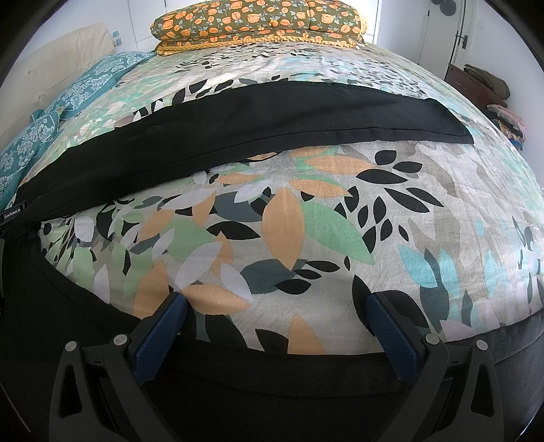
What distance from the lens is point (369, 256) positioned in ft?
0.370

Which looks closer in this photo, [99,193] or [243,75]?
[99,193]

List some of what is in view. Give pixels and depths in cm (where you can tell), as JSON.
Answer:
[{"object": "bed", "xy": [425, 210], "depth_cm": 13.1}, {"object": "white door", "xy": [439, 31]}, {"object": "cream padded headboard", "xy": [64, 54]}, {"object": "dark dresser", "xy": [476, 86]}]

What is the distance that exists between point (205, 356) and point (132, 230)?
0.352ft

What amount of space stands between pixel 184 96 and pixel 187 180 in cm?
23.8

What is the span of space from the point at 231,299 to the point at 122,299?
0.239ft

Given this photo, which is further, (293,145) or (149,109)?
(149,109)

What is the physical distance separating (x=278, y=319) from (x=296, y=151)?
13.7 centimetres

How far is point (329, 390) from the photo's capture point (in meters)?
0.073

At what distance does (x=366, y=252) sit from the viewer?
0.374 feet

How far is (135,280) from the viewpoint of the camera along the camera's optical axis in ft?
0.355

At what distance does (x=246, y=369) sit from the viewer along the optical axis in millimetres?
81

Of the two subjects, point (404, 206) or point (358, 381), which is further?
point (404, 206)

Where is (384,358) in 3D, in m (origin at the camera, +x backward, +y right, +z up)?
(-0.079, 0.054, -0.061)

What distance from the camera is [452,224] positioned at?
0.122 meters

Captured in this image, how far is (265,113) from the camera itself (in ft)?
0.605

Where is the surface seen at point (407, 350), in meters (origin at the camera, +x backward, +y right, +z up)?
(-0.057, 0.049, -0.043)

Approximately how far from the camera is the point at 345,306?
0.098 m
